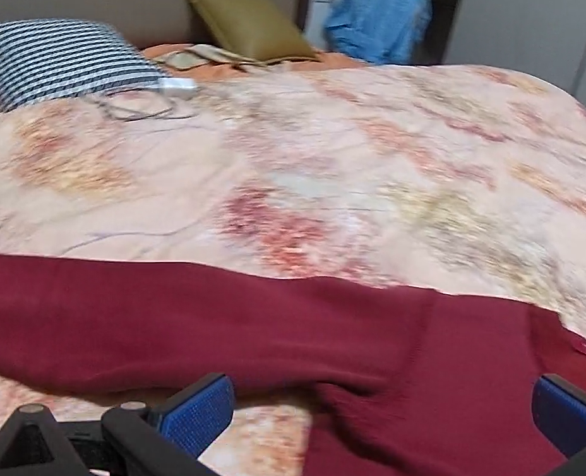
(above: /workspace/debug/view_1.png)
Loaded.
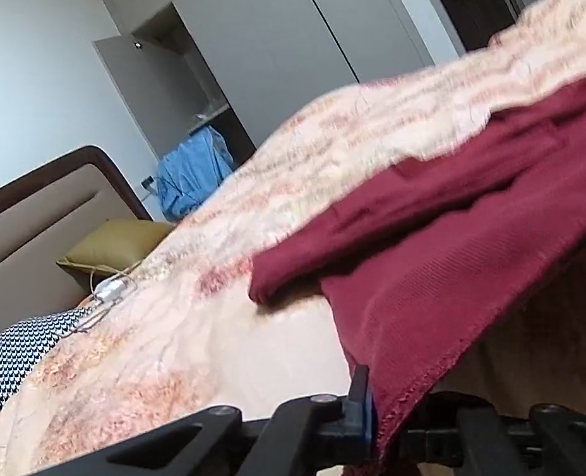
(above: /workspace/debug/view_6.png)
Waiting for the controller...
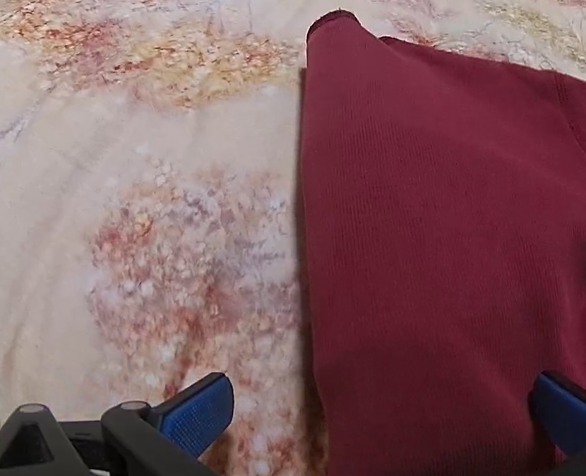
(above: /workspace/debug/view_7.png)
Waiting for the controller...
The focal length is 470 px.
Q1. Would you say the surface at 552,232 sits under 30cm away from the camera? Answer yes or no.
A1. yes

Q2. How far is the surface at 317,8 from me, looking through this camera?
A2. approx. 39cm

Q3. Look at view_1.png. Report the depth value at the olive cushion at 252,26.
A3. approx. 146cm

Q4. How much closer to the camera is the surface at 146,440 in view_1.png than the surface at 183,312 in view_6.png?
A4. 54cm

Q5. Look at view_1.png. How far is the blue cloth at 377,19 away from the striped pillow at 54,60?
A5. approx. 190cm

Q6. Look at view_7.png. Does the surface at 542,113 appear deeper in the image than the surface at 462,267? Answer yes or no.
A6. yes

